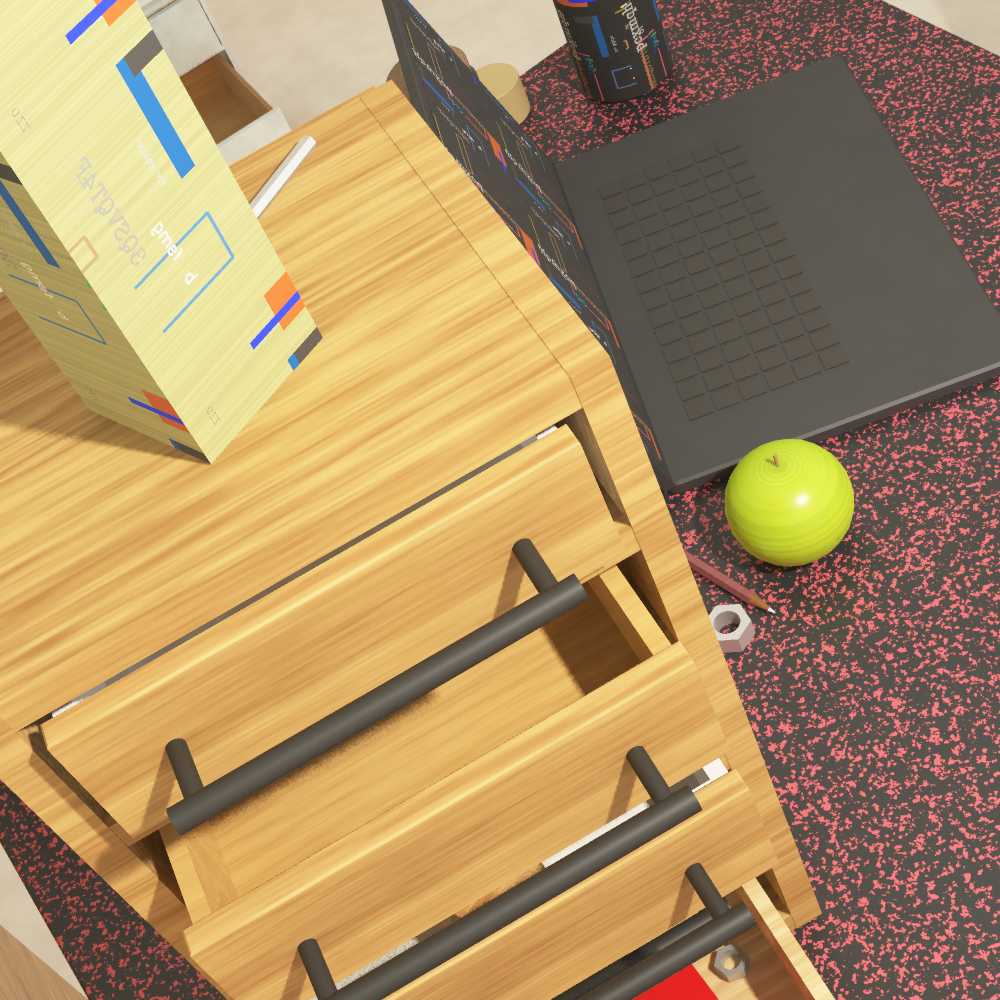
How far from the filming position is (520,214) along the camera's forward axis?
1.18 meters

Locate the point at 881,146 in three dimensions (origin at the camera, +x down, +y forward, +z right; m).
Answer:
(-0.257, 1.278, 0.278)

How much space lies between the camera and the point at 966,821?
0.95 metres

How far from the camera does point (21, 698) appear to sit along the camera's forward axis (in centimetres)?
60.2

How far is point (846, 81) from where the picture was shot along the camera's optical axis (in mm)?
1334

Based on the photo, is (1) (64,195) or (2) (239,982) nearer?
(1) (64,195)

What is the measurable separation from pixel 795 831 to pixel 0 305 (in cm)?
51.4

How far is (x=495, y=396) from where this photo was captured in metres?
0.62

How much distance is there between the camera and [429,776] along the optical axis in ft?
2.40

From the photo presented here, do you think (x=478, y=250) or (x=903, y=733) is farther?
(x=903, y=733)

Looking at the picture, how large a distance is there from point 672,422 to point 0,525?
1.973 ft

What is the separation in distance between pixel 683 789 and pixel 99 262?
28.2cm

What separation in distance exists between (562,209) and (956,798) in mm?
557

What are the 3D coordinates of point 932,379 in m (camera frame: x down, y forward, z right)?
(-0.077, 1.127, 0.278)

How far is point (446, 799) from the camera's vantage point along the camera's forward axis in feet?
2.12

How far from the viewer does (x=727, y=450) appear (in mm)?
1143

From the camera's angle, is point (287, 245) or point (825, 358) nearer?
point (287, 245)
